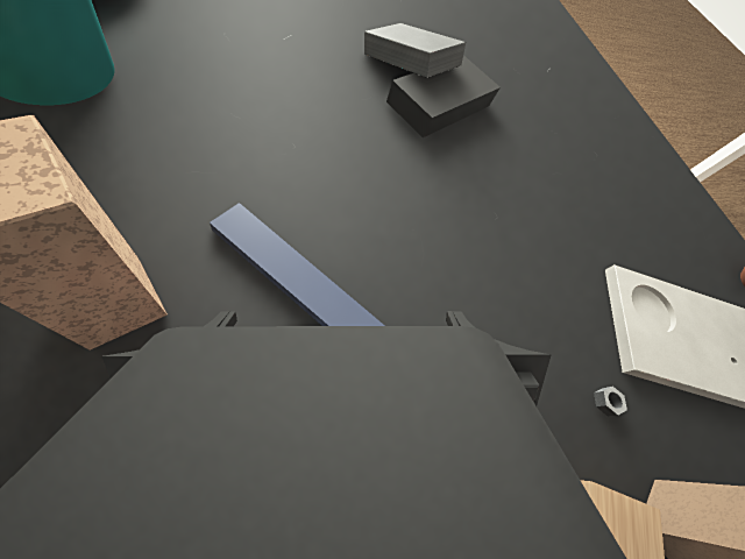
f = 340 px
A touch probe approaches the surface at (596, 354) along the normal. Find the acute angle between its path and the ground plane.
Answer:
90°
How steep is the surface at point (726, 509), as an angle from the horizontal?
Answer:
90°
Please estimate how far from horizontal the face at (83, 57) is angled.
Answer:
86°
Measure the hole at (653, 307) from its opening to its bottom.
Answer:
4 mm
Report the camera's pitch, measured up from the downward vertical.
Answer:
30°
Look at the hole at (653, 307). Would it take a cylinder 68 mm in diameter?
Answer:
nope
